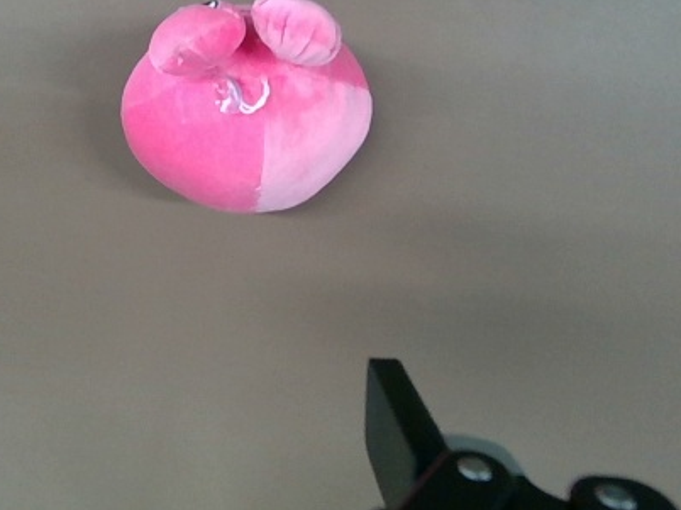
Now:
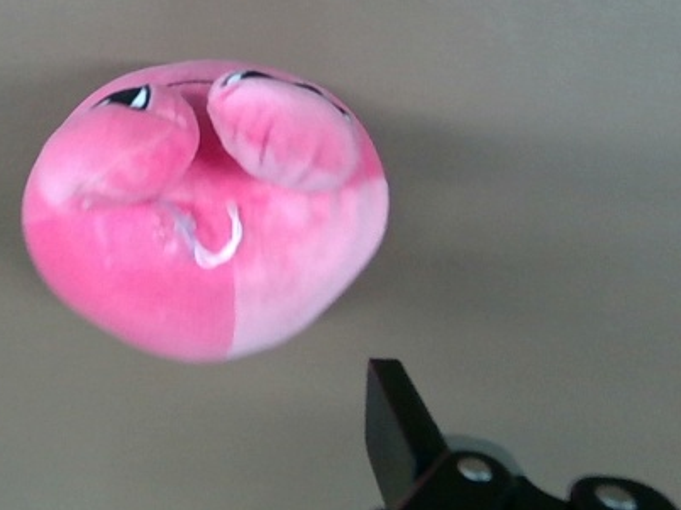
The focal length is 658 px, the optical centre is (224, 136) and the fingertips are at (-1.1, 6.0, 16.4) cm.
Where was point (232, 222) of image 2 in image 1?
[263, 85]
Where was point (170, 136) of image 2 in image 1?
[230, 20]
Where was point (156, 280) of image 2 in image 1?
[214, 129]
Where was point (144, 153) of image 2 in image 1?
[216, 27]
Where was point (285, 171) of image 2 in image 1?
[295, 45]
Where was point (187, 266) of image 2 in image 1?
[234, 116]
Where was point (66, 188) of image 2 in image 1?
[169, 49]
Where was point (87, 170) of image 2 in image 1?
[183, 36]
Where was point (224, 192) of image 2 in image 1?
[259, 70]
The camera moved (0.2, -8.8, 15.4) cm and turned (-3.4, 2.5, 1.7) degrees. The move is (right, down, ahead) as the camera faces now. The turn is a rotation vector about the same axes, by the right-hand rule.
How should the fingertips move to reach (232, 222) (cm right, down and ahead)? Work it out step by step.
In image 1: (263, 85)
Lens distortion: small
With the camera's turn undone = (263, 85) rotated by (3.4, -2.5, -1.7) degrees = (232, 45)
Disparity in y = 45 − 222 = -177 px
Pixels from centre = 45 − 136 = -91 px
Depth = (focal length × move down − pixels from centre × move ahead) / disparity = (658 × (-8.8) − (-91) × 15.4) / (-177) = (-5790.4 − (-1401.4)) / (-177) = -4389 / (-177) = 24.8 cm
Right of the camera = (x − centre x) × depth / focal length = (232 − 224) × 24.8 / 658 = 0.3 cm
Down from the camera = (y − centre y) × depth / focal length = (222 − 136) × 24.8 / 658 = 3.2 cm
From the fingertips = (right, down, depth) − fingertips = (0.3, 3.2, 24.8) − (-1.1, 6.0, 16.4) = (1.4, -2.8, 8.4) cm
Between the fingers? no
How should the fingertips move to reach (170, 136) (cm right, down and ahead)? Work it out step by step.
In image 1: (230, 20)
Lens distortion: small
With the camera's turn undone = (230, 20) rotated by (3.4, -2.5, -1.7) degrees = (197, -21)
Disparity in y = -21 − 136 = -157 px
Pixels from centre = -21 − 136 = -157 px
Depth = (focal length × move down − pixels from centre × move ahead) / disparity = (658 × (-8.8) − (-157) × 15.4) / (-157) = (-5790.4 − (-2417.8)) / (-157) = -3372.6 / (-157) = 21.5 cm
Right of the camera = (x − centre x) × depth / focal length = (170 − 224) × 21.5 / 658 = -1.8 cm
Down from the camera = (y − centre y) × depth / focal length = (136 − 136) × 21.5 / 658 = 0.0 cm
From the fingertips = (right, down, depth) − fingertips = (-1.8, 0.0, 21.5) − (-1.1, 6.0, 16.4) = (-0.7, -6.0, 5.1) cm
Between the fingers? no
